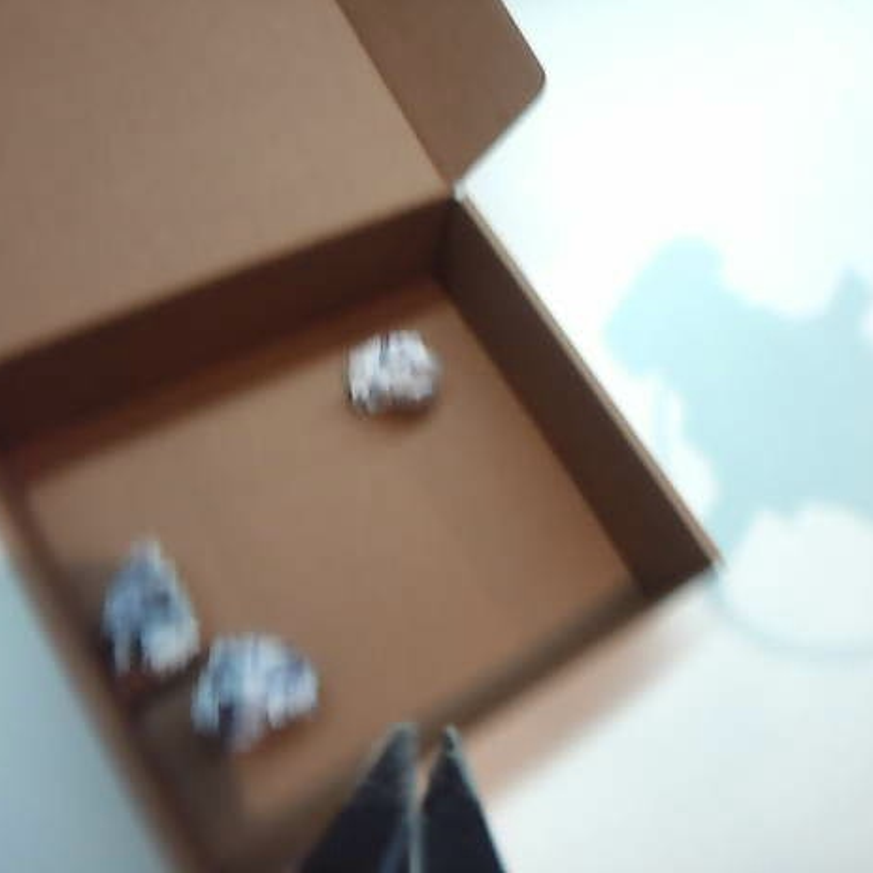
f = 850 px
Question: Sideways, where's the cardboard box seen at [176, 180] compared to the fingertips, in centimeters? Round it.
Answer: 11 cm left.

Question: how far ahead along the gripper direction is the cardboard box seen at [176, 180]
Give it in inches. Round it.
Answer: Approximately 10 in.

